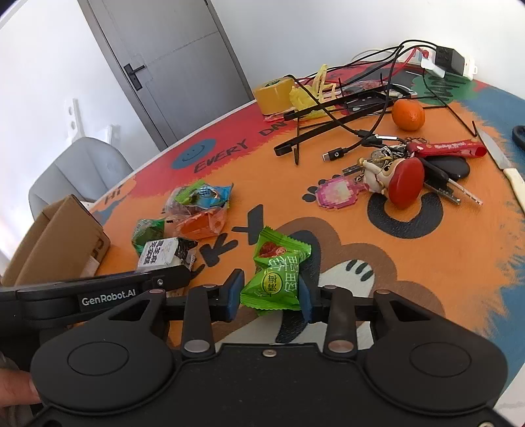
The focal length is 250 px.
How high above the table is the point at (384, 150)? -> approximately 2.1 cm
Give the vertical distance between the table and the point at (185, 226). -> approximately 2.3 cm
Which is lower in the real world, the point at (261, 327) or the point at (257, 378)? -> the point at (261, 327)
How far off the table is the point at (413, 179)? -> approximately 2.6 cm
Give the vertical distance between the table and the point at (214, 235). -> approximately 0.0 cm
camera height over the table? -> approximately 15.3 cm
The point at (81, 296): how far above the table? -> approximately 9.6 cm
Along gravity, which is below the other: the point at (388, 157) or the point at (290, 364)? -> the point at (388, 157)
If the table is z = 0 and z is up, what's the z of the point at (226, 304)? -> approximately 7.5 cm
